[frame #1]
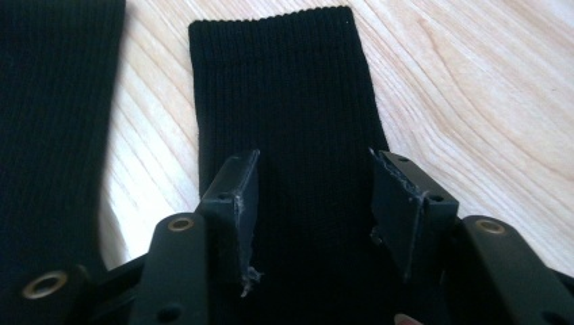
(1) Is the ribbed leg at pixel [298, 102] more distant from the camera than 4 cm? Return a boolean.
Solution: True
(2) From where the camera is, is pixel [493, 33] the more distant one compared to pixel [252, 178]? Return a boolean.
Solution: True
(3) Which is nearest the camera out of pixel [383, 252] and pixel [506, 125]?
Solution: Pixel [383, 252].
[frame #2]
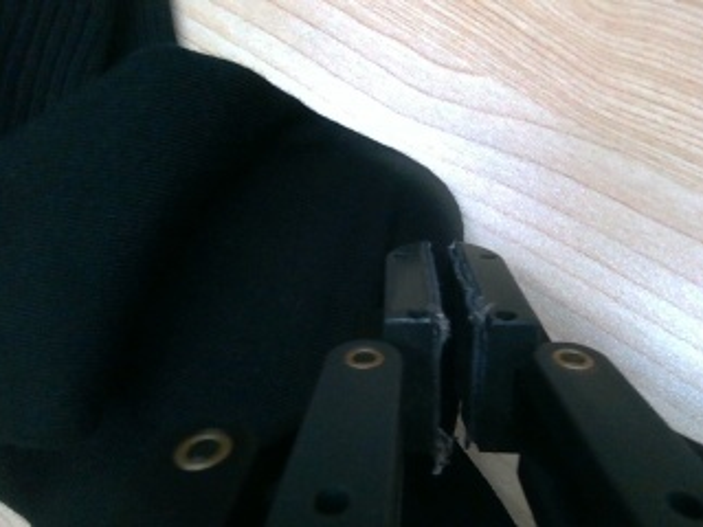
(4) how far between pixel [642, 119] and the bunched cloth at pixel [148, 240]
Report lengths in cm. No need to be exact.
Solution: 12 cm.
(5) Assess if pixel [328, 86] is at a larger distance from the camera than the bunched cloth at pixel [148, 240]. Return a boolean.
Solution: True
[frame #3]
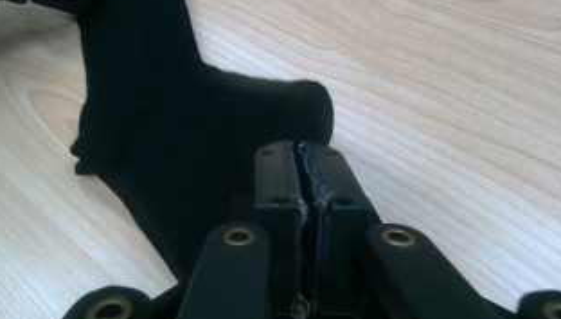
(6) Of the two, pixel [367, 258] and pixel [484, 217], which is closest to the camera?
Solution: Pixel [367, 258].
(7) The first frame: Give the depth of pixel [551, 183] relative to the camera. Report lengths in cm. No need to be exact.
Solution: 11 cm.
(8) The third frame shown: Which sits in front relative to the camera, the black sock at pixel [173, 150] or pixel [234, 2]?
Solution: The black sock at pixel [173, 150].
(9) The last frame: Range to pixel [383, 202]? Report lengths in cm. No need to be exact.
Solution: 20 cm.
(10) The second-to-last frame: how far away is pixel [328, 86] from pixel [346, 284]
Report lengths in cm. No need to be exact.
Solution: 6 cm.
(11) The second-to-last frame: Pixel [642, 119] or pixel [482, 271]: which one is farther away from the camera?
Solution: Pixel [642, 119].
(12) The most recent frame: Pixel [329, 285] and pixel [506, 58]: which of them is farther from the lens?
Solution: Pixel [506, 58].
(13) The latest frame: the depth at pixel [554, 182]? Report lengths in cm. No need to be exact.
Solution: 20 cm.
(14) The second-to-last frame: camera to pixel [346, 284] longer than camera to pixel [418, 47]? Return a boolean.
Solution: False
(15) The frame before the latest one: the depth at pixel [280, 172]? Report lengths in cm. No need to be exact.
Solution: 11 cm.
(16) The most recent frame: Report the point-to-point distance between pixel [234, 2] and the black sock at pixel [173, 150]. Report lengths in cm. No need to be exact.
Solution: 12 cm.
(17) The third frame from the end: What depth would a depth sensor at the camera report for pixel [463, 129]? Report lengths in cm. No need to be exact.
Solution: 12 cm.
